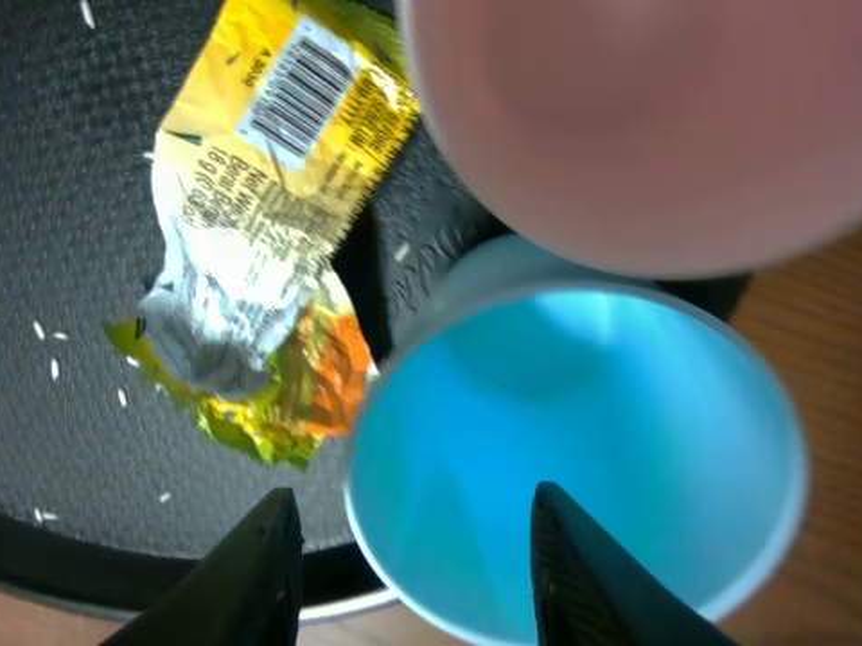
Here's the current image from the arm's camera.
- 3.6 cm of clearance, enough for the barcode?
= yes
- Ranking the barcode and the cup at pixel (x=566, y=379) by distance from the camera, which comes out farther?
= cup
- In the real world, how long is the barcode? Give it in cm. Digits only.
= 3.2
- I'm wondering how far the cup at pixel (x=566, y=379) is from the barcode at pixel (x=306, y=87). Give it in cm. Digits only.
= 11.1
